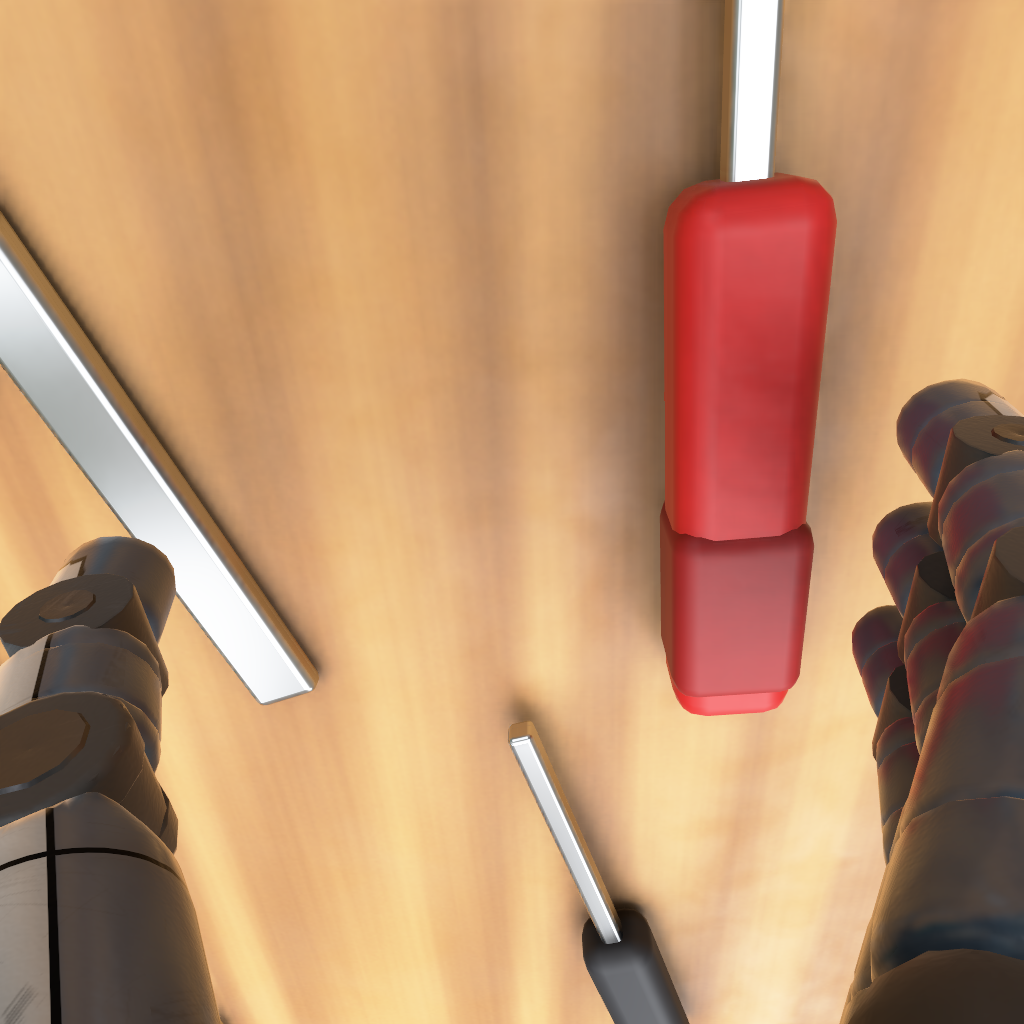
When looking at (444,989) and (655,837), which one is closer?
(655,837)

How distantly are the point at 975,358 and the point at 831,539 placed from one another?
54 millimetres

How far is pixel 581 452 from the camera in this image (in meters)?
0.177

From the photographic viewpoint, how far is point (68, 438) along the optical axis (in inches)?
6.64

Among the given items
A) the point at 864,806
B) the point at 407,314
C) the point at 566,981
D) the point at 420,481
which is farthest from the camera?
the point at 566,981

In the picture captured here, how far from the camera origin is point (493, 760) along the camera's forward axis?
0.755 feet

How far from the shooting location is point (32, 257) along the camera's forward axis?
0.513 ft

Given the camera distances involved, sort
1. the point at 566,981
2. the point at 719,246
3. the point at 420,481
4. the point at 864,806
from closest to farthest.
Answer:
the point at 719,246
the point at 420,481
the point at 864,806
the point at 566,981

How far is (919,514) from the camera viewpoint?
0.125 m

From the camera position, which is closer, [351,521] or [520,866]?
[351,521]

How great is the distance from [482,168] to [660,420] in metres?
0.069

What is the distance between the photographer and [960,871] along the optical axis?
44mm

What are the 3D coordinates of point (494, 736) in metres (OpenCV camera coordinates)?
(-0.006, 0.071, 0.225)

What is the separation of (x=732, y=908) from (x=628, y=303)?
22.9cm

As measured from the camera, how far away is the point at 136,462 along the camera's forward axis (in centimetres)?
17.1

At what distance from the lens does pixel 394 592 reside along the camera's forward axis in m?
0.198

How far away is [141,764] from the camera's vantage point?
8.9 cm

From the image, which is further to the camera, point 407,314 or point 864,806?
point 864,806

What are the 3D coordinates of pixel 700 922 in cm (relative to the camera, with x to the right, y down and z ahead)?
(7.2, 15.6, 27.1)

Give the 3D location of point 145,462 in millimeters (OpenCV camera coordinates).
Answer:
(-88, -12, 171)

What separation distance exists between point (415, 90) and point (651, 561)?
0.123m

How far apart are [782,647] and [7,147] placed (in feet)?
0.658

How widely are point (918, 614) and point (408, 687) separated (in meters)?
0.146
